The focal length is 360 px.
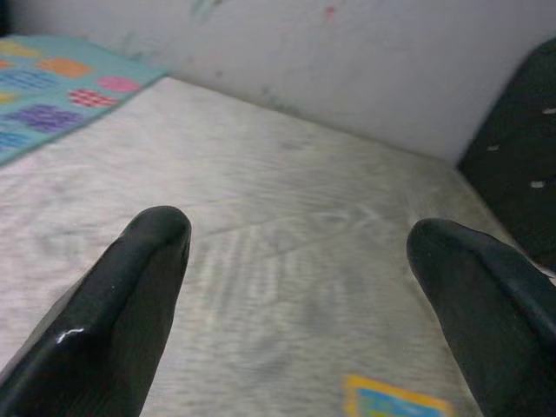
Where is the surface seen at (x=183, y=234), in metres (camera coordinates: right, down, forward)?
(-0.026, 0.007, 0.094)

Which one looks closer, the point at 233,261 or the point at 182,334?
the point at 182,334

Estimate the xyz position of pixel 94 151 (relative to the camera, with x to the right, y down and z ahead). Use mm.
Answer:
(-447, -131, 835)

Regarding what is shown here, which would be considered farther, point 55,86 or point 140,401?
point 55,86

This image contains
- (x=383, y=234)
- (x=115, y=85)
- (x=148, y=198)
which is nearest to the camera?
(x=148, y=198)

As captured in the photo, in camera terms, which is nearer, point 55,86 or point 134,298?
point 134,298

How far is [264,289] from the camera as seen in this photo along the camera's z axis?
0.632 meters

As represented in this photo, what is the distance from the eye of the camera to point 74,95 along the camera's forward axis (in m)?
1.024

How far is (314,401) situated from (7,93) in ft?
3.446

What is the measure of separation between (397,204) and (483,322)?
103.0cm

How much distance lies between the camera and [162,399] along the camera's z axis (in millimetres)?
437

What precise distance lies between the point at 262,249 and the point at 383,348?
288mm

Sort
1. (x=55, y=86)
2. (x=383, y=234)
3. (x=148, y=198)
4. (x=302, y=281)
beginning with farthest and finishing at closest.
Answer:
(x=55, y=86) > (x=383, y=234) > (x=148, y=198) > (x=302, y=281)

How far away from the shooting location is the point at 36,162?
2.428ft

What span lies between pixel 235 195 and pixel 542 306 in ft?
2.647

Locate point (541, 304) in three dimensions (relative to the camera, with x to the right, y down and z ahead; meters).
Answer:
(0.045, 0.017, 0.062)

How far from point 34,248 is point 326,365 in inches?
19.68

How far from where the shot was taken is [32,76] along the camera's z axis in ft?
3.400

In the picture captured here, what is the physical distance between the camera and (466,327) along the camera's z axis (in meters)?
0.077

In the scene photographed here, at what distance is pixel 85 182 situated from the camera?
0.737 metres

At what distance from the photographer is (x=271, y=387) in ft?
1.604

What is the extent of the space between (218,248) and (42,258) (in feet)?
0.943

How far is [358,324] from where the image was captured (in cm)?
63.2
